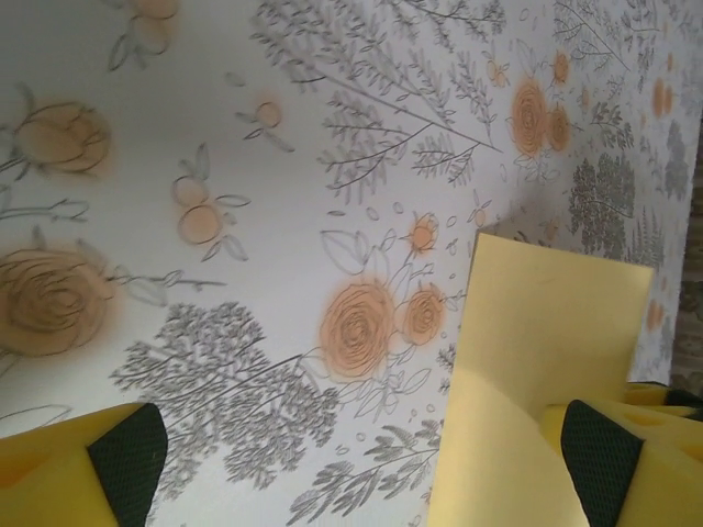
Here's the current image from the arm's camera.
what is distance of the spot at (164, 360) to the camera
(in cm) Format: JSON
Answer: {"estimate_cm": 12}
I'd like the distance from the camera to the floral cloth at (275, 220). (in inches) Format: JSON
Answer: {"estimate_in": 6}
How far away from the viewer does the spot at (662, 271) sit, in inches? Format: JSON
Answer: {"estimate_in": 20}
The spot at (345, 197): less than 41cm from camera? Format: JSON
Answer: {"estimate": true}
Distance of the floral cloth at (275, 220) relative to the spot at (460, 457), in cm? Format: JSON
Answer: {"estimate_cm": 16}
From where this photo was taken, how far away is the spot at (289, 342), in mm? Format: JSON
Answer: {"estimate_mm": 152}
